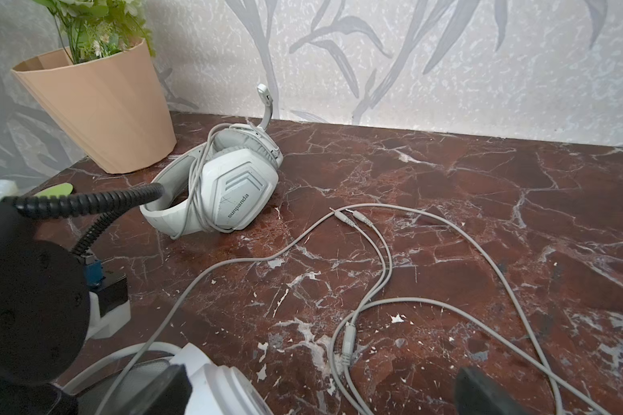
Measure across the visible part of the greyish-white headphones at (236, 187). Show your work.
Physical size ≈ 12.0 cm
Edge pixels: (199, 145), (258, 212)
Size in the image = sqrt((258 - 199)^2 + (212 - 145)^2) = 89 px
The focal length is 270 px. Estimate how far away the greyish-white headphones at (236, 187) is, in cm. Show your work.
Depth = focal length * physical size / size in the image = 270 * 12.0 / 89 = 36.4 cm
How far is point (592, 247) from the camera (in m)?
0.319
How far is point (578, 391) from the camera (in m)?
0.220
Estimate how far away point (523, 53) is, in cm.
45.0
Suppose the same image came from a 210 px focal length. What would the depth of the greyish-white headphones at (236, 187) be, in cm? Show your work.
Depth = focal length * physical size / size in the image = 210 * 12.0 / 89 = 28.3 cm
